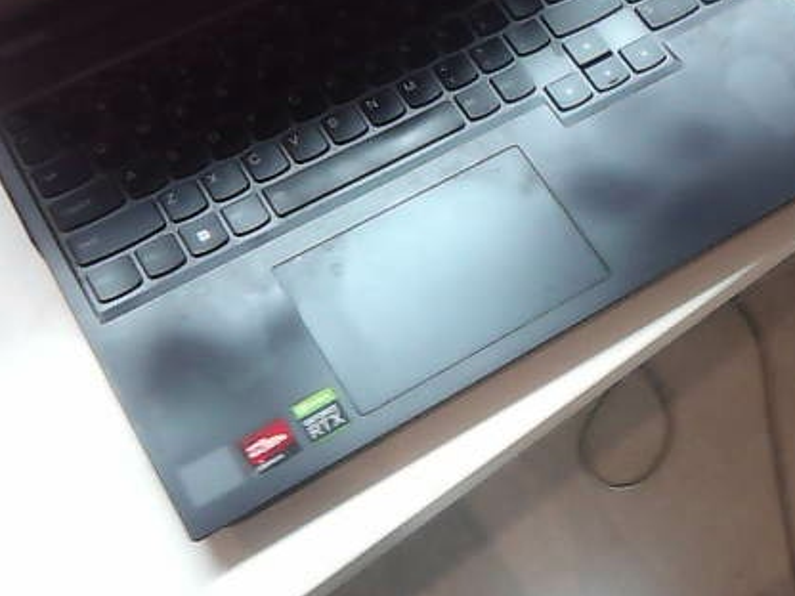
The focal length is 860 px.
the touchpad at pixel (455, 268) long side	11.8cm
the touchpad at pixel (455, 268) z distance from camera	36.3cm
